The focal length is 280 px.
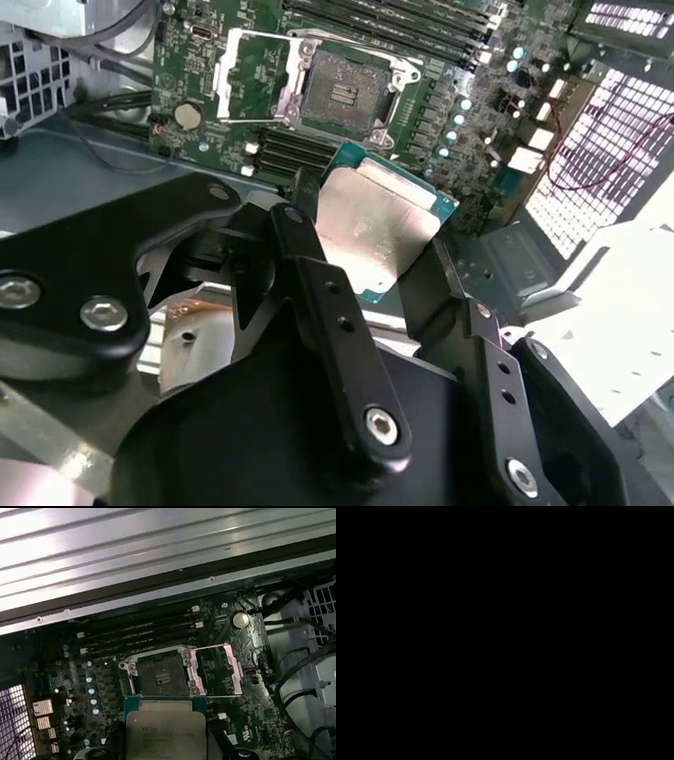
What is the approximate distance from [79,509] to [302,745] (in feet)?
1.429

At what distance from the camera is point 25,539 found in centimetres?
38.1

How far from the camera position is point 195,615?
35.2cm

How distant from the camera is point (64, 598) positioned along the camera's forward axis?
0.211 metres

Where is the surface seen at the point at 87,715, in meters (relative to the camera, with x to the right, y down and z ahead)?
(-0.104, 0.105, 0.358)

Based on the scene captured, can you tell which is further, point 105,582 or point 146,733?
point 105,582

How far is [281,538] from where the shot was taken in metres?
0.391

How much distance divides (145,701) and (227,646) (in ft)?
0.588

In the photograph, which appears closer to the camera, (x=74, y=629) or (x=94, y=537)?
(x=74, y=629)

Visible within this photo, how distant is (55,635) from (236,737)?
26.7 cm

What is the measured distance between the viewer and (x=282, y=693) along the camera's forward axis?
0.379 metres

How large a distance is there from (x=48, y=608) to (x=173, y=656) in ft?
0.609

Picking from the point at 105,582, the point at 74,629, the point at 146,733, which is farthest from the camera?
the point at 105,582

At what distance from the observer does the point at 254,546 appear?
39.0cm

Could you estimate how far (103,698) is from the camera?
1.176 feet

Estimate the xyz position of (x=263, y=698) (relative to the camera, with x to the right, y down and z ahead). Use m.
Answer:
(0.120, 0.082, 0.367)

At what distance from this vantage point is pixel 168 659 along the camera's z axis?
1.182 ft

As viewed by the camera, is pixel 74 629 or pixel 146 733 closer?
pixel 146 733

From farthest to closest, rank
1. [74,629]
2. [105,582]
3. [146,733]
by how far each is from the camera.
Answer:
[105,582]
[74,629]
[146,733]

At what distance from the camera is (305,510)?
0.391 metres

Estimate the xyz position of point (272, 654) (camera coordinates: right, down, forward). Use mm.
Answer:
(139, 27, 381)

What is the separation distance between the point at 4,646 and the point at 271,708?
1.039 ft

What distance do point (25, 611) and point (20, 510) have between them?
256mm
